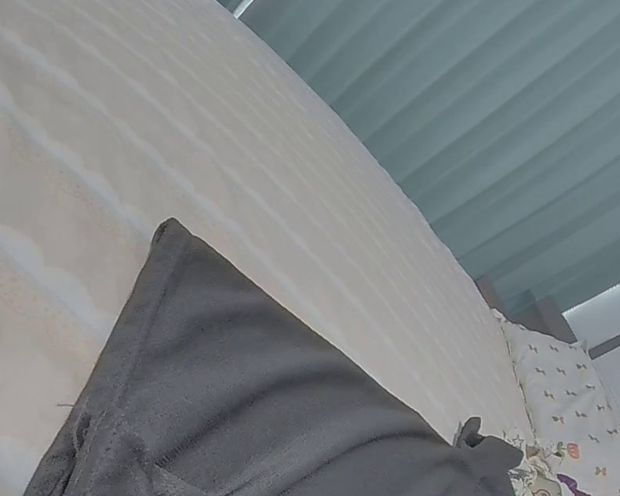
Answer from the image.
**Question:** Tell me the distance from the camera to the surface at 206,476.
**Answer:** roughly 145 millimeters

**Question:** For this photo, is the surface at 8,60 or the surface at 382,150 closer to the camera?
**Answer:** the surface at 8,60

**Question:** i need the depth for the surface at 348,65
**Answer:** roughly 1503 millimeters

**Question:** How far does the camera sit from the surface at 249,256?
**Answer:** roughly 297 millimeters

